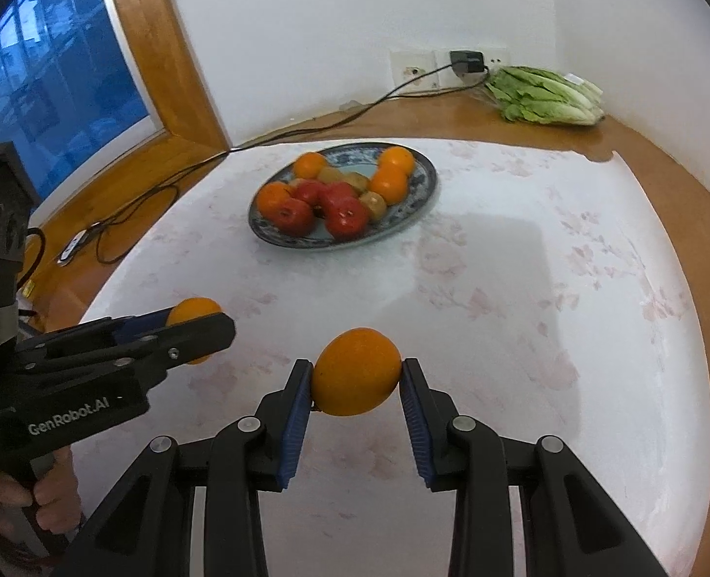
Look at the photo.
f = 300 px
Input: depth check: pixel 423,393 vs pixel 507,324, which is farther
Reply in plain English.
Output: The farther one is pixel 507,324.
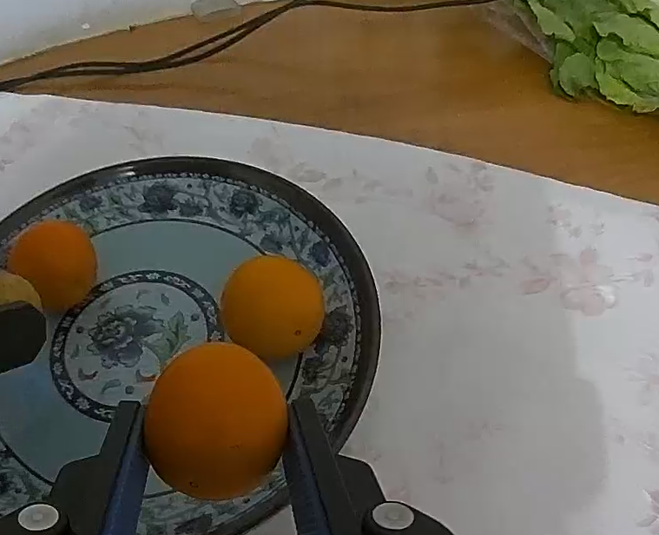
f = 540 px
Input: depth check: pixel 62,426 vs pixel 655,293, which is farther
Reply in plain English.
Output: The farther one is pixel 655,293.
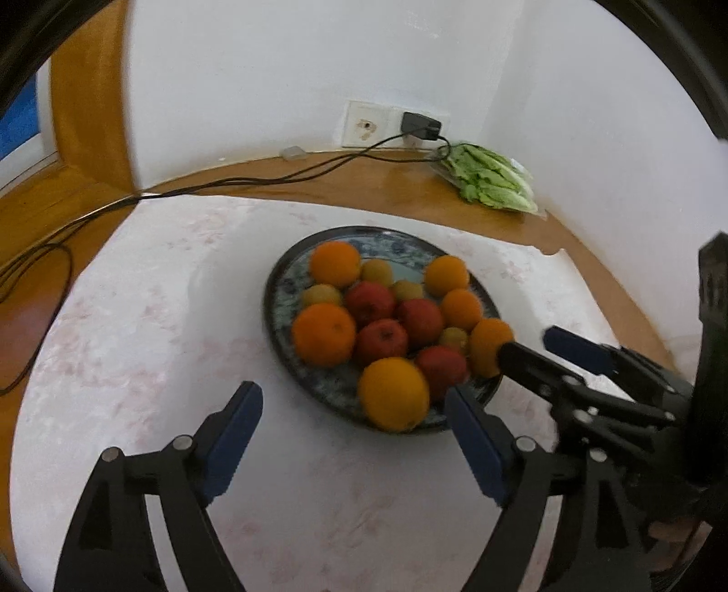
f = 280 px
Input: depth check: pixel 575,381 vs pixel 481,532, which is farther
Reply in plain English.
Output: The farther one is pixel 481,532.
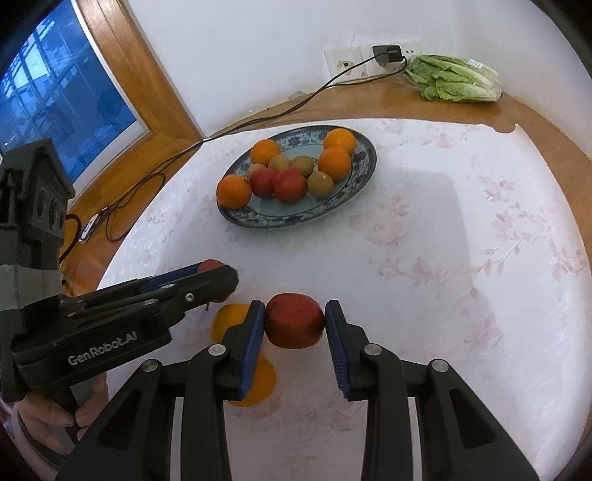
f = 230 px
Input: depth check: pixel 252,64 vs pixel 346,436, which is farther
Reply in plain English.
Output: The farther one is pixel 252,64.
